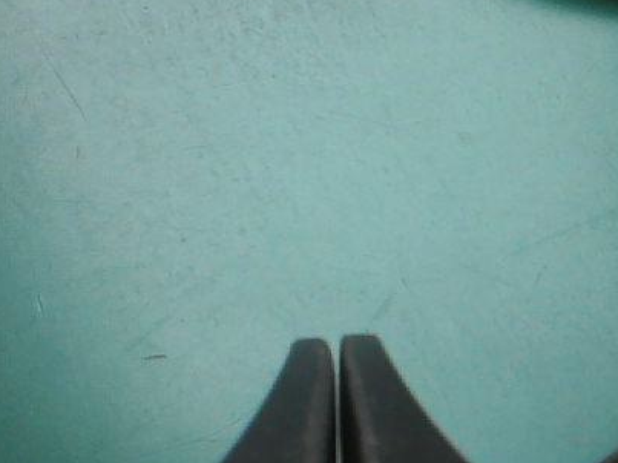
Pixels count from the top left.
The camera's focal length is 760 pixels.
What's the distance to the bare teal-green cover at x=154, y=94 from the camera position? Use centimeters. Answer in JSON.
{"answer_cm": 35.7}
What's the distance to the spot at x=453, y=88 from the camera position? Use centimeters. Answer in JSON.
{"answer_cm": 38.3}
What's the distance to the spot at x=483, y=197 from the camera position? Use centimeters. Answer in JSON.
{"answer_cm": 36.5}
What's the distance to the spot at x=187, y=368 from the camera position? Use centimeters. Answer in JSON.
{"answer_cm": 31.8}
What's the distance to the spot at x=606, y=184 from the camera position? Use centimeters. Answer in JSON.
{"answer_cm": 37.7}
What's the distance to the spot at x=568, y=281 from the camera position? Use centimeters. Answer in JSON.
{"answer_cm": 35.6}
